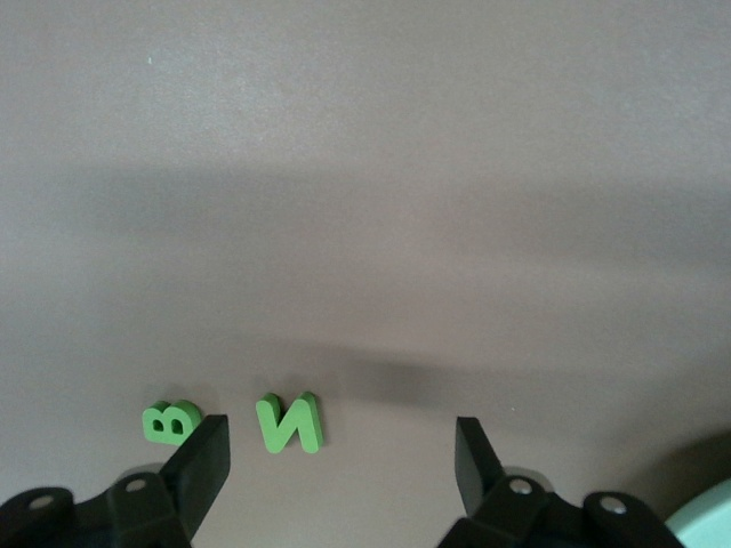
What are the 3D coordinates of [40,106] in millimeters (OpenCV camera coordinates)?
(-159, -83, 212)

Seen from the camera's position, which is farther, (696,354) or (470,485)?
(696,354)

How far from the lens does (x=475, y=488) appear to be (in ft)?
0.40

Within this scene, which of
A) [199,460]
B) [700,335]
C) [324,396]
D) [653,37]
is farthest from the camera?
[324,396]

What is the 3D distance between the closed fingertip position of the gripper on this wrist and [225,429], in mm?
42

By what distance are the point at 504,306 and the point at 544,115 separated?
0.262ft

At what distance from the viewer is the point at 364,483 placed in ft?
0.78

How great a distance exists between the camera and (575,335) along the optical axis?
7.59 inches

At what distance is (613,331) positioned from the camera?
0.19 meters

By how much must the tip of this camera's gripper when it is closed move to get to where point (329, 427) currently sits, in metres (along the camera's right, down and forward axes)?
(-0.010, 0.015, 0.067)

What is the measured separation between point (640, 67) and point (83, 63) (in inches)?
9.26

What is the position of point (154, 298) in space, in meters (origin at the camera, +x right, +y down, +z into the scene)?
(-0.112, 0.010, 0.230)

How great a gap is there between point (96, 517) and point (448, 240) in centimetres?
15.1

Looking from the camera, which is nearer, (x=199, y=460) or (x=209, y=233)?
(x=199, y=460)

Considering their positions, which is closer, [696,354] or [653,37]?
[653,37]

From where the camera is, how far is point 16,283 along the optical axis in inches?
9.66

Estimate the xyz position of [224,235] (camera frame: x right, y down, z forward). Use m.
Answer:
(-0.069, -0.021, 0.212)

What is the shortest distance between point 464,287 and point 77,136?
0.651 ft

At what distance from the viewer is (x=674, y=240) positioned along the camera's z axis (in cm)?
17.5

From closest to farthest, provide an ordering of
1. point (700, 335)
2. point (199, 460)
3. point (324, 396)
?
point (199, 460) < point (700, 335) < point (324, 396)

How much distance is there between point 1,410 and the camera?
0.904 feet

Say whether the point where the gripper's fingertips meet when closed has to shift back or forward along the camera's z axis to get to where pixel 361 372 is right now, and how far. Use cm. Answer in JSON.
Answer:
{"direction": "forward", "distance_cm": 5.4}

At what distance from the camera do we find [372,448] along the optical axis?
229 mm

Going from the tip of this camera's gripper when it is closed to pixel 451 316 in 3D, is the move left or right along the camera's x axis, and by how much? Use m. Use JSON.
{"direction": "right", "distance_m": 0.048}

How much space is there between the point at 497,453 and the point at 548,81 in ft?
0.55

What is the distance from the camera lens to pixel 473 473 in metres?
0.13

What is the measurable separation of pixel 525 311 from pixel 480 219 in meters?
0.04
